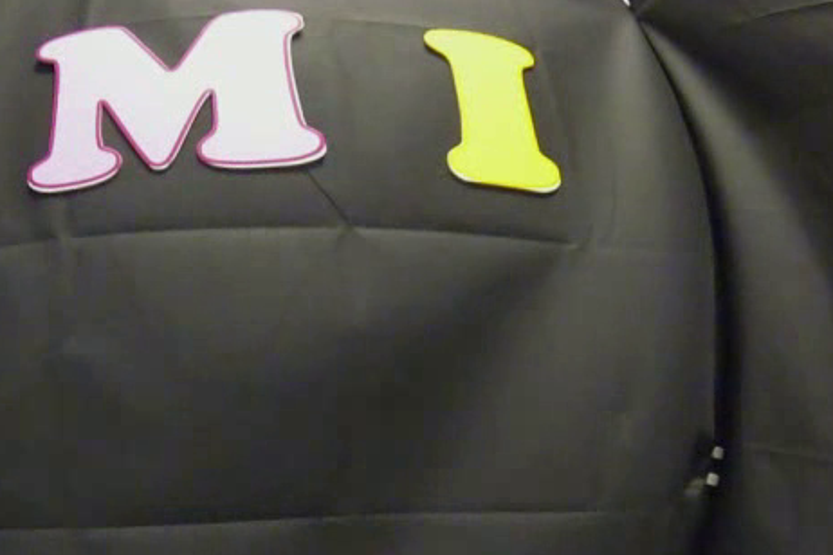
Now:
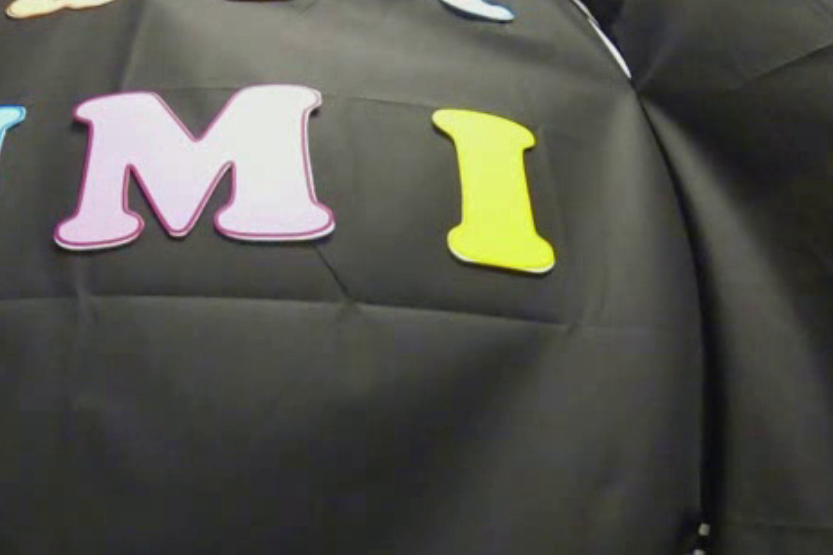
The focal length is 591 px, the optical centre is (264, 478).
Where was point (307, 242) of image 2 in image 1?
[298, 167]
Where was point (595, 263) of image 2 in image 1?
[603, 184]
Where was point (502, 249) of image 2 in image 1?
[505, 168]
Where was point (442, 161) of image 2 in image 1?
[437, 81]
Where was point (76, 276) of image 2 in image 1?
[54, 219]
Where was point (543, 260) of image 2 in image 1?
[548, 179]
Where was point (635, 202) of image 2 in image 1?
[642, 124]
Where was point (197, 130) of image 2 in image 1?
[171, 60]
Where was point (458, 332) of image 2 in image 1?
[462, 253]
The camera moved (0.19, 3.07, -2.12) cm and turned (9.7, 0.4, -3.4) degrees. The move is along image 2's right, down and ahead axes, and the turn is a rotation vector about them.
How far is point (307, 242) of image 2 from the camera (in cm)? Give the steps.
In image 1: (298, 167)
Lens distortion: too large to triangulate
Depth ≈ 67.7 cm
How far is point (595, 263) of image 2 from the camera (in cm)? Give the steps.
In image 1: (603, 184)
Lens distortion: too large to triangulate
Depth ≈ 69.1 cm
